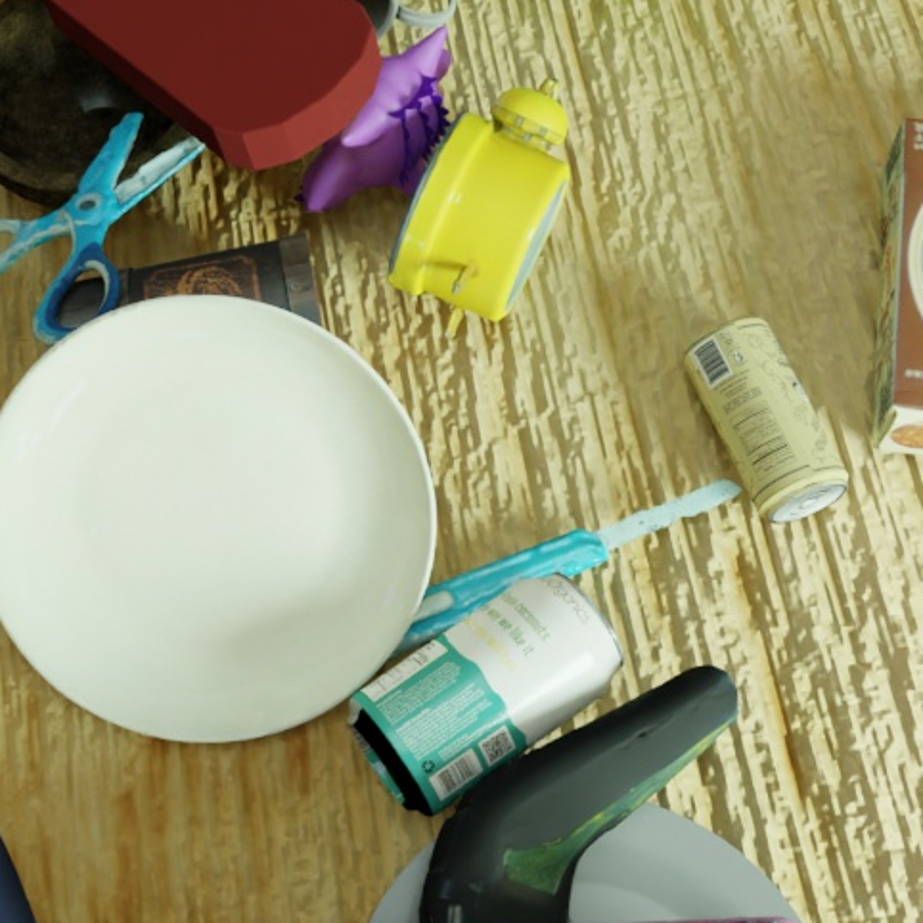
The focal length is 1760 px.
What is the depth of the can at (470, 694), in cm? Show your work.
Edge pixels: (372, 771), (597, 610)
True size across the view ≈ 10.8 cm
Apparent size = √((597 - 372)² + (771 - 610)²) = 277 px
Depth = focal length × true size / apparent size = 1760 × 10.8 / 277 = 68.6 cm
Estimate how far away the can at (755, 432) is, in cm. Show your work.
Edge pixels: (724, 324), (814, 513)
True size across the view ≈ 8.6 cm
Apparent size = √((814 - 724)² + (513 - 324)²) = 209 px
Depth = focal length × true size / apparent size = 1760 × 8.6 / 209 = 72.4 cm
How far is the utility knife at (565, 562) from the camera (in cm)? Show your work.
Edge pixels: (408, 627), (732, 481)
True size across the view ≈ 14.6 cm
Apparent size = √((732 - 408)² + (627 - 481)²) = 355 px
Depth = focal length × true size / apparent size = 1760 × 14.6 / 355 = 72.4 cm
